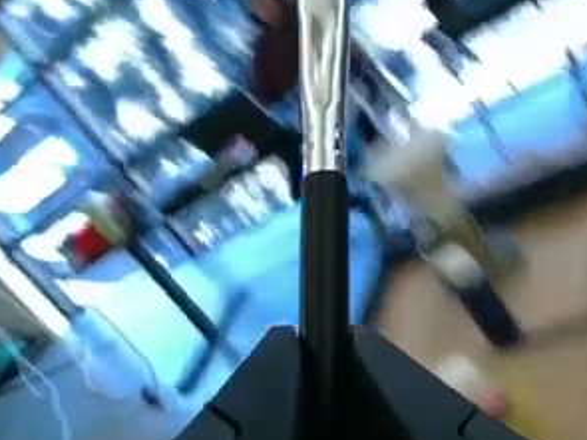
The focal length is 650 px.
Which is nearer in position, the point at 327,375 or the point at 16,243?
the point at 327,375

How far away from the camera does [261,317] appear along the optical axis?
10.070ft

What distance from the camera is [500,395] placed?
448mm

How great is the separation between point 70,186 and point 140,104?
2.746 ft

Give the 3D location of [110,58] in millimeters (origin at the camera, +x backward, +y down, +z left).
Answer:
(-3684, -927, 1059)

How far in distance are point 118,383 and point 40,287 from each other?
5.101 feet

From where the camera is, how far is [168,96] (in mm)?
3726

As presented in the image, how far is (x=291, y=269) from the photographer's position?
3.338 metres

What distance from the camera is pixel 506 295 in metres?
0.655

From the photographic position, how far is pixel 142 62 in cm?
365.0

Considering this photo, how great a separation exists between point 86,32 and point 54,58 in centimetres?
28.8

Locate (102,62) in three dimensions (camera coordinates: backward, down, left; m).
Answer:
(-3.700, -0.909, 1.111)

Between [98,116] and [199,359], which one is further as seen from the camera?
[98,116]

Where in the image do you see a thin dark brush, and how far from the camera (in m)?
(323, 116), 0.116 m

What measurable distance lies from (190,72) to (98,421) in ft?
6.367

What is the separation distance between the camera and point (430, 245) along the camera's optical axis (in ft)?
2.607

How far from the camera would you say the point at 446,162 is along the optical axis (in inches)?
25.61

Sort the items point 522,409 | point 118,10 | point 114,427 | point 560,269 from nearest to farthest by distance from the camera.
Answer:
point 522,409, point 560,269, point 114,427, point 118,10
